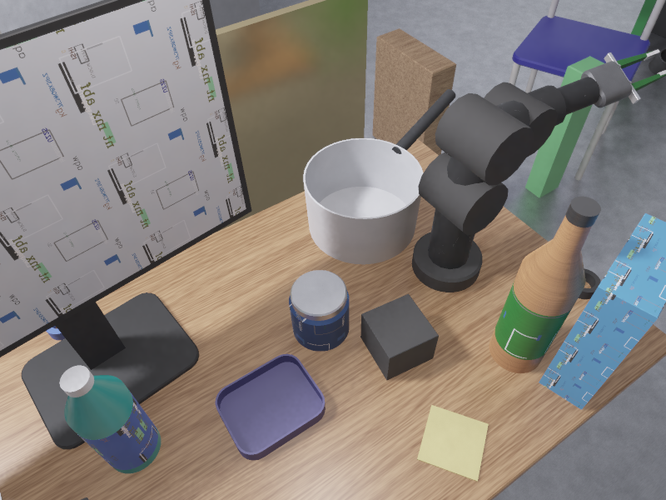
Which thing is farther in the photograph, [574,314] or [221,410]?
[574,314]

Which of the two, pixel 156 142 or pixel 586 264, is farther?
pixel 586 264

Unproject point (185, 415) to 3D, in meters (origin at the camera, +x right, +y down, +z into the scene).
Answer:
(-0.205, 0.229, 0.716)

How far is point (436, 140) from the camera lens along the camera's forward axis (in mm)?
703

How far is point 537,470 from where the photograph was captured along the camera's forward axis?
4.778 feet

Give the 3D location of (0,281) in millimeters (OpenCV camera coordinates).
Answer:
(-362, 34, 562)

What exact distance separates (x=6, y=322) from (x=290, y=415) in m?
0.368

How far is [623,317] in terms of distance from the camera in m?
0.562

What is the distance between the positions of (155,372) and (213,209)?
25.4 cm

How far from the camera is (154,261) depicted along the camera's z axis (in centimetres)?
69.8

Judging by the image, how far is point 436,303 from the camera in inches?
32.55

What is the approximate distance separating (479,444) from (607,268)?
149.7 cm

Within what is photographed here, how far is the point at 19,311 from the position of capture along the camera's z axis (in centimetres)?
60.1

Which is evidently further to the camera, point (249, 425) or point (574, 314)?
point (574, 314)

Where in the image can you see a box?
(613, 317)

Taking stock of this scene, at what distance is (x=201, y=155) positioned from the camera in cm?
64.7

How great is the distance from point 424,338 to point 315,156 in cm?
37.3

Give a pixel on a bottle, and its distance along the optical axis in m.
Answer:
[544, 292], 0.606 m

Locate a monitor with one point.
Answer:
(109, 187)

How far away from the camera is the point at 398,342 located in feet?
2.319

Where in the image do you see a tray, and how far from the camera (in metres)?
(270,406), 0.718 metres
